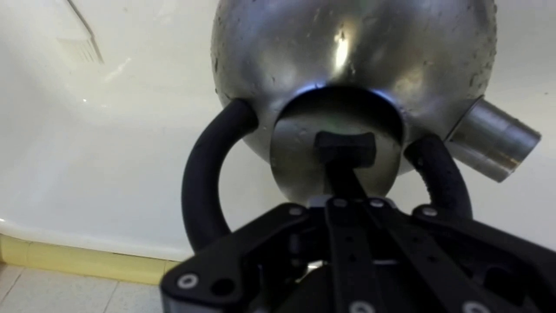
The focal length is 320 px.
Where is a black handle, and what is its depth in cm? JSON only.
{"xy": [427, 154], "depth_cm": 15.9}
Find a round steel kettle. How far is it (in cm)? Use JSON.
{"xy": [342, 66], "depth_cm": 14.1}
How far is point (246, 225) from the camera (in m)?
0.112
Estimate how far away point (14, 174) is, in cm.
33.3
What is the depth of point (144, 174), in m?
0.350
